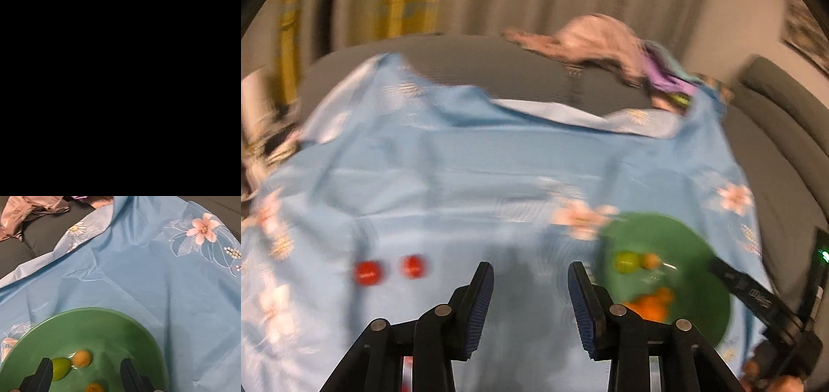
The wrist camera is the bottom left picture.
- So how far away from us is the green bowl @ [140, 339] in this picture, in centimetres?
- 16.8 centimetres.
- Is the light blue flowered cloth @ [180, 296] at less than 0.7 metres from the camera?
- Yep.
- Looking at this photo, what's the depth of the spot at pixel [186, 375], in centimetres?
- 18.0 centimetres.
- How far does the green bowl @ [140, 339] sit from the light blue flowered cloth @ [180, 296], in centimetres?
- 15.3 centimetres.
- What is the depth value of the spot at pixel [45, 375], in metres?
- 0.081 metres.
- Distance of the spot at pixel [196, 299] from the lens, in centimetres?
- 29.5 centimetres.
